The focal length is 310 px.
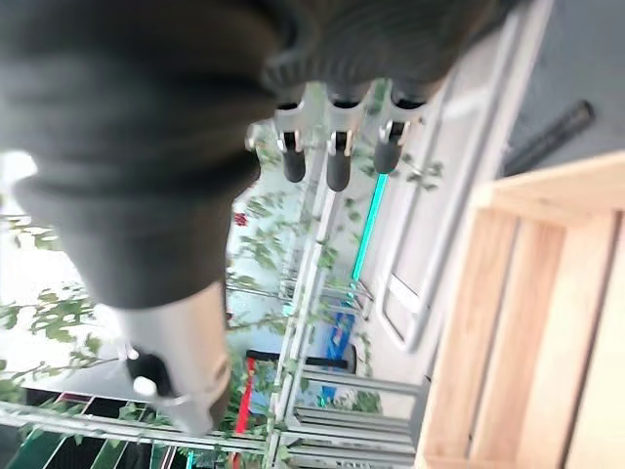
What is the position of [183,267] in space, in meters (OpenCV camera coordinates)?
(-0.026, 0.004, 0.069)

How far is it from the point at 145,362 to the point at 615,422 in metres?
0.358

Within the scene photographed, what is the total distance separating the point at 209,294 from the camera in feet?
0.253

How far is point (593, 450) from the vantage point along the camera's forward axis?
0.837ft

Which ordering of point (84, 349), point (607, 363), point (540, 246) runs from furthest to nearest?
point (84, 349), point (540, 246), point (607, 363)

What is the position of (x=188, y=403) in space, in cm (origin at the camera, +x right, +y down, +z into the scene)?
(-3.2, 4.5, 9.1)

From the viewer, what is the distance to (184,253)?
6.7 cm

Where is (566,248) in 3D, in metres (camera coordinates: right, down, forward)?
(0.277, -0.001, 0.318)

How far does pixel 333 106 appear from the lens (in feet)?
0.479

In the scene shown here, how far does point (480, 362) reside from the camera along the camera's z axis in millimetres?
325

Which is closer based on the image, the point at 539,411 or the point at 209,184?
the point at 209,184

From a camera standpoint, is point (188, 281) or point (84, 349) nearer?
point (188, 281)

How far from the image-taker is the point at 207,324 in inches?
3.16

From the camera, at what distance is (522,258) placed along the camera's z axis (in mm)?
320

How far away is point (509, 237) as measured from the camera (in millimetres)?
318

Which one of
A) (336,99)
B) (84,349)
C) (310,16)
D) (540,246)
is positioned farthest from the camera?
(84,349)

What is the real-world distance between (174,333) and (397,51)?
8.9 cm

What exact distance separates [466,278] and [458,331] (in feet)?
0.182

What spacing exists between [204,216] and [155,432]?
42.18 inches

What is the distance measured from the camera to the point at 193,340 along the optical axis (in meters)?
0.080

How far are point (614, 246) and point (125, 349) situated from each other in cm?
38.5

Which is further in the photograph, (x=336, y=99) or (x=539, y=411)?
(x=539, y=411)
